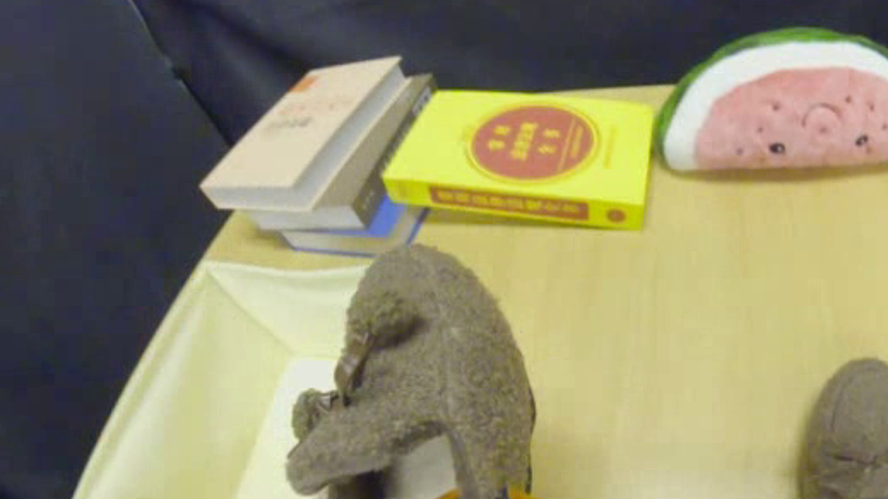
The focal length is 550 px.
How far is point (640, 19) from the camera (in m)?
0.71
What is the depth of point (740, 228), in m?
0.49
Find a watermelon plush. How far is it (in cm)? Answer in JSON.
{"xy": [798, 103], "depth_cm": 44.7}
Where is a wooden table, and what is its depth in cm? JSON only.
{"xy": [698, 340], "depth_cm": 41.2}
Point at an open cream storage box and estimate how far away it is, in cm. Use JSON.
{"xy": [170, 445], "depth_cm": 33.0}
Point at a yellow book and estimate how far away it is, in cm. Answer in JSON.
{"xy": [527, 158], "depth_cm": 54.3}
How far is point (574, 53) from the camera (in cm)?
77.7
